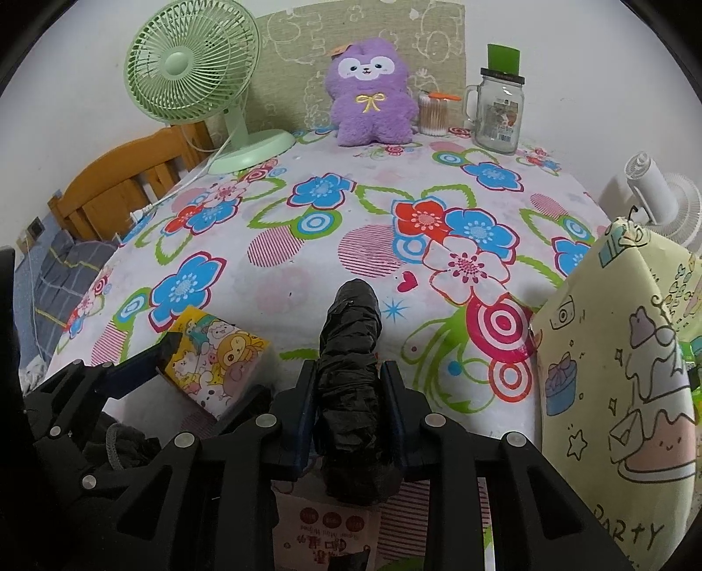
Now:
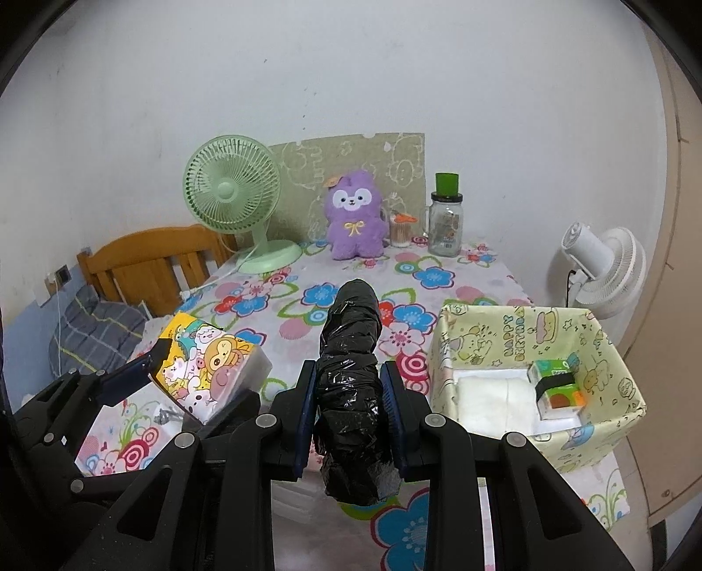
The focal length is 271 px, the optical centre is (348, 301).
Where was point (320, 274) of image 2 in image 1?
[320, 164]
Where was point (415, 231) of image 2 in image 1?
[452, 119]
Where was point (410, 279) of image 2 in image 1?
[460, 173]
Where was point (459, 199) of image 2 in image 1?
[520, 79]
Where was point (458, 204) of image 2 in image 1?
[519, 85]
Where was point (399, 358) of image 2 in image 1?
[473, 310]
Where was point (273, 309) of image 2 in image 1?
[245, 217]
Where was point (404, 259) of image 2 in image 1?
[444, 148]
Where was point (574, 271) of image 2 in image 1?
[636, 208]
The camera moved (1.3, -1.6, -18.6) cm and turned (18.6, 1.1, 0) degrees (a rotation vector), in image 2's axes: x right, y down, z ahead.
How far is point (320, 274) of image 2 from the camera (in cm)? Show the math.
Same point in image 1: (320, 164)
Lens distortion: too large to triangulate
Depth by eye ≈ 56.6 cm
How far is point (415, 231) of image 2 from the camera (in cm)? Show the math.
Same point in image 1: (452, 119)
Lens distortion: too large to triangulate
Depth by eye ≈ 70.0 cm
